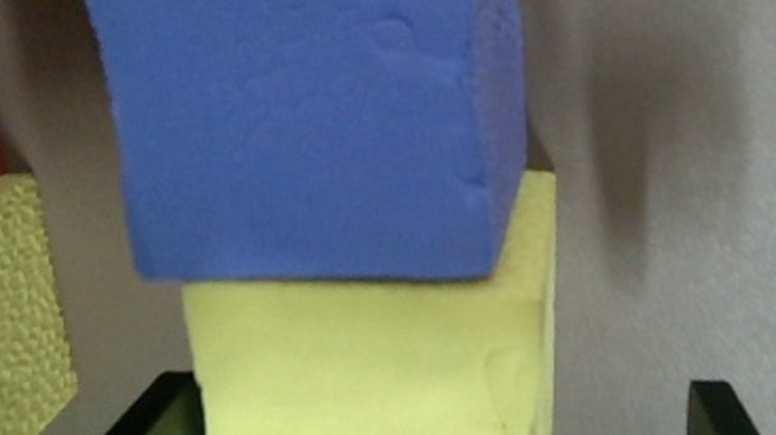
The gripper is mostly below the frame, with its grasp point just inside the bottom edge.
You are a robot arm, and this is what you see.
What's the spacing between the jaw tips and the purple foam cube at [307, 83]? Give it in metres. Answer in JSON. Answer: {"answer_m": 0.082}
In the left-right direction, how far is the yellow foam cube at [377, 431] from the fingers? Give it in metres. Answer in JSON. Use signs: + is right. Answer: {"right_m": -0.010}
